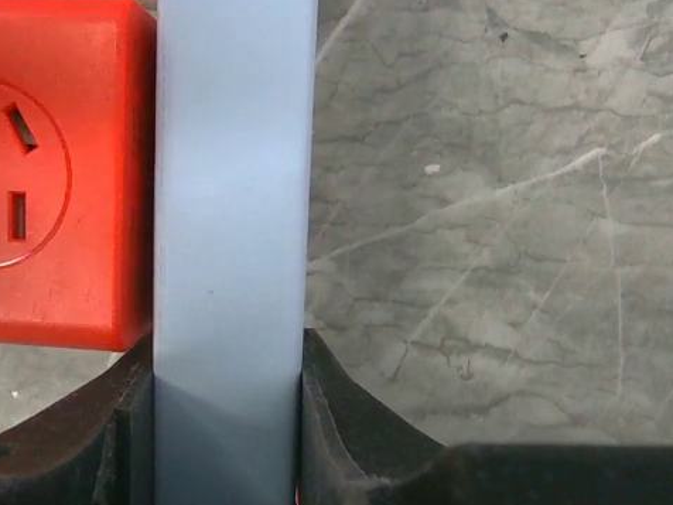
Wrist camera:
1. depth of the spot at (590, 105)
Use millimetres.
185 mm.
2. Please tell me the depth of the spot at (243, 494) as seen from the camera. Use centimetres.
11.0 cm.
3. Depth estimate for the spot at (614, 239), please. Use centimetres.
18.2 cm.
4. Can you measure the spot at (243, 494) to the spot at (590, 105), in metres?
0.144 m.
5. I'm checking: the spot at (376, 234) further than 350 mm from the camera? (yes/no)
No.
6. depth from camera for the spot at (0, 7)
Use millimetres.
93 mm.
